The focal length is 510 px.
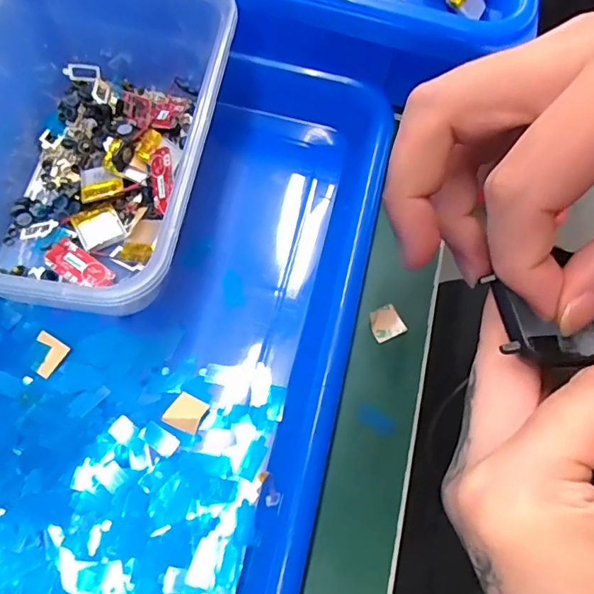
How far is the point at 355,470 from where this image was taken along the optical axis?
0.21 metres

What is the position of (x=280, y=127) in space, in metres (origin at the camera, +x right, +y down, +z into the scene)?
(-0.009, -0.095, 0.281)

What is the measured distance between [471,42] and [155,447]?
22.2cm

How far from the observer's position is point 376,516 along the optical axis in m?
0.21

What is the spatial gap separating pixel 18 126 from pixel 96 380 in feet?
0.48

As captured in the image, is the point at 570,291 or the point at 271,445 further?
the point at 271,445

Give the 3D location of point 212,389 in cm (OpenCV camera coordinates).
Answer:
(-3.6, 3.9, 21.7)

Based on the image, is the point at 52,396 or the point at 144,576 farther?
the point at 52,396

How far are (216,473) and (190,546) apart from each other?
0.088ft

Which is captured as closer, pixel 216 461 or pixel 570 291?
pixel 570 291

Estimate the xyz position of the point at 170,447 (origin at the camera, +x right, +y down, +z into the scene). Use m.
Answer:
(-0.051, 0.060, 0.206)

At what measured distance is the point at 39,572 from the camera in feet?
0.60

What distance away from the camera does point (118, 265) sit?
0.23 metres

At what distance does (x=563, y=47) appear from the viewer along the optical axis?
135mm

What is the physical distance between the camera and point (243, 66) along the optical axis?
0.873ft

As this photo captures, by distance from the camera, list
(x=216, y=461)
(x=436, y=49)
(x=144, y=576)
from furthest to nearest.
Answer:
(x=436, y=49), (x=216, y=461), (x=144, y=576)

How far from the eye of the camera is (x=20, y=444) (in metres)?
0.20

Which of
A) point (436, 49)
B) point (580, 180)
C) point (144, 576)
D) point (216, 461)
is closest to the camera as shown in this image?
point (580, 180)

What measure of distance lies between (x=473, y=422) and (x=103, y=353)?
0.15 m

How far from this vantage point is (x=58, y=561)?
184 millimetres

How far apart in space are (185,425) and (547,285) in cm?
14.4

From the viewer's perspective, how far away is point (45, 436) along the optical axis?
0.20 m

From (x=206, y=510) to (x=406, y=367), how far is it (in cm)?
10.5
